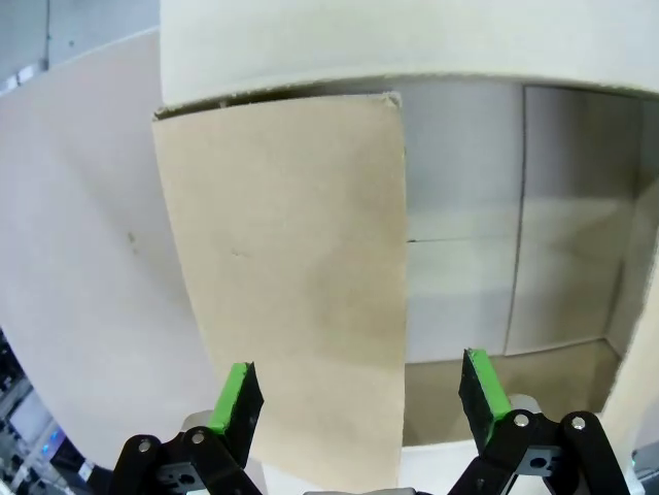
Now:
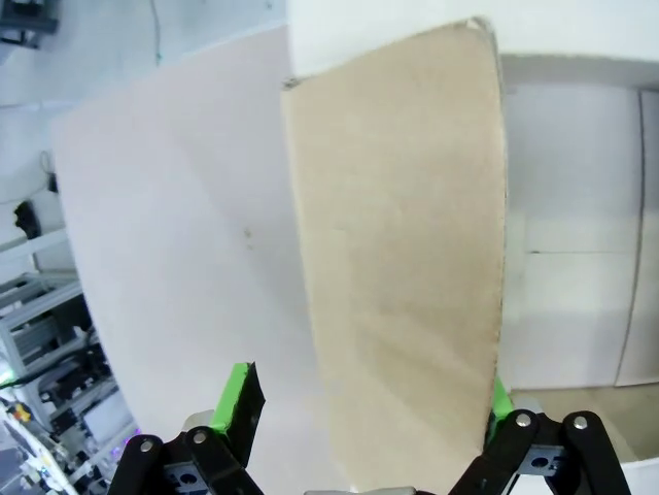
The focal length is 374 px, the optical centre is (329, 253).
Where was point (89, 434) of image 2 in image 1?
[18, 436]
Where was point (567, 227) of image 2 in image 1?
[446, 217]
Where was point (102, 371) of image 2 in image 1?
[17, 369]
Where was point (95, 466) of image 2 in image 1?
[30, 468]
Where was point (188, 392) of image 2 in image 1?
[104, 390]
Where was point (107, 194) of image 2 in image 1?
out of view
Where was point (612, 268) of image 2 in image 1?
[493, 252]
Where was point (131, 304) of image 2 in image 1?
[37, 311]
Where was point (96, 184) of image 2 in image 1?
out of view
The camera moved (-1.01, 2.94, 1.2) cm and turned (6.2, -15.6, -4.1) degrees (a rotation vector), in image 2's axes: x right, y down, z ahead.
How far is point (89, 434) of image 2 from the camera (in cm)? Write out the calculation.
Match in image 1: (18, 436)
Lens distortion: too large to triangulate
Depth ≈ 154.1 cm
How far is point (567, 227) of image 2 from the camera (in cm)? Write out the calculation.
Match in image 1: (446, 217)
Lens distortion: too large to triangulate
Depth ≈ 23.6 cm
